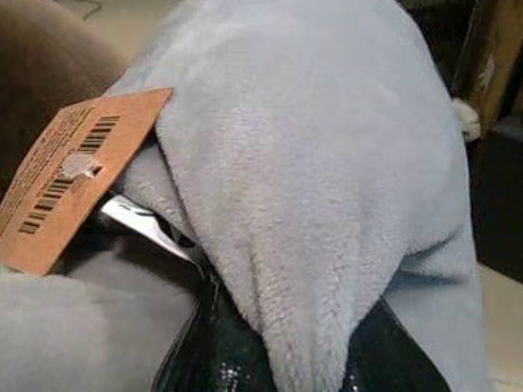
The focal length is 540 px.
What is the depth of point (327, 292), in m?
0.07
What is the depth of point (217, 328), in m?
0.07
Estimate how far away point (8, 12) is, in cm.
57.0
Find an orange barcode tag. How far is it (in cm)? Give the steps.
Position in the image: (74, 179)
Endpoints: (1, 263), (124, 95)
Apparent size = sqrt((124 - 1)**2 + (263 - 95)**2) = 208 px
Real size ~ 4.8 cm
Depth = focal length * real size / apparent size = 540 * 4.8 / 208 = 12.5 cm
